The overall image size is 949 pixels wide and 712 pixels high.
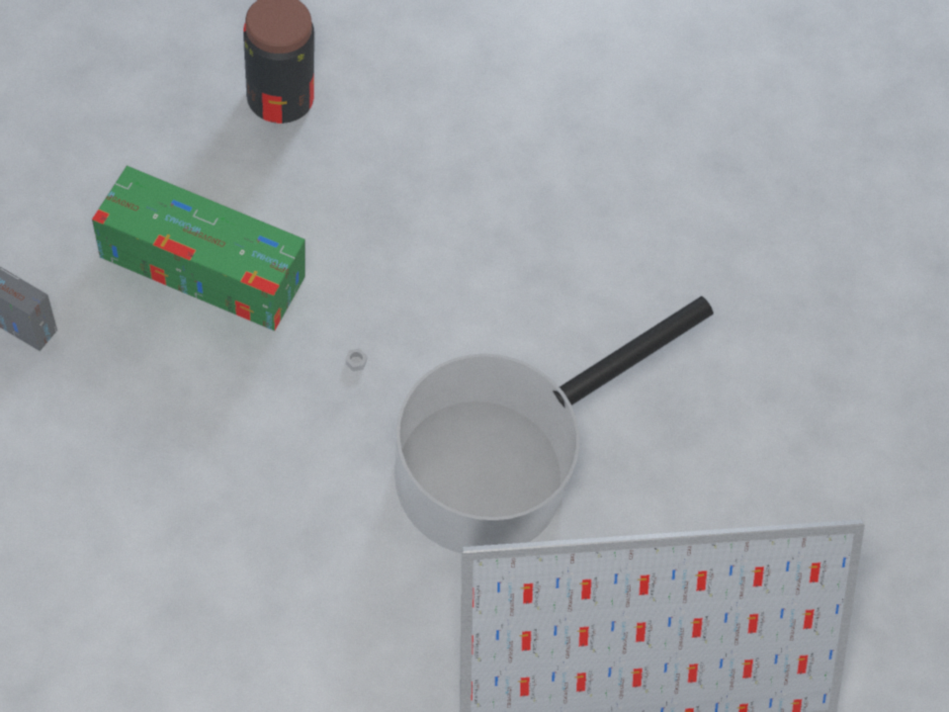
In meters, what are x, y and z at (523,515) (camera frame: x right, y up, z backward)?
(0.044, -0.144, -1.527)

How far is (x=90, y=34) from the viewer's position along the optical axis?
1.852 meters

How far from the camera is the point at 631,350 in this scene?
1.599 m

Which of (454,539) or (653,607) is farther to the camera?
(454,539)

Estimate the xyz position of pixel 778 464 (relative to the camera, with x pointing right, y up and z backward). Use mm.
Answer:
(302, -108, -1678)

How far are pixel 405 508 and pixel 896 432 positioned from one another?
505 mm

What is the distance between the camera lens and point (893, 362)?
5.723 feet

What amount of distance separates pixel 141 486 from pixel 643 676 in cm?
50.6

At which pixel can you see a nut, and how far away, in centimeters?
(356,354), 168.9 centimeters

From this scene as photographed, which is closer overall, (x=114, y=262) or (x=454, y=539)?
(x=454, y=539)

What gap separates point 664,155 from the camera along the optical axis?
1.842m

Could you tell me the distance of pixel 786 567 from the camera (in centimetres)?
145.6

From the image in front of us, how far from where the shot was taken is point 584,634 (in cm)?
146.1

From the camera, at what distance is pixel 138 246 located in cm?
166.4

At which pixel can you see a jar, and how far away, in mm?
(279,59), 1715 mm

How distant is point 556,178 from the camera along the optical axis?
1815 millimetres

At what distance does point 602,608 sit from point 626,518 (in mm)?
199

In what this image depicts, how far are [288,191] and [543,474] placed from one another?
1.352 feet

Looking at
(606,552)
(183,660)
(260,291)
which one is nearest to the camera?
(606,552)
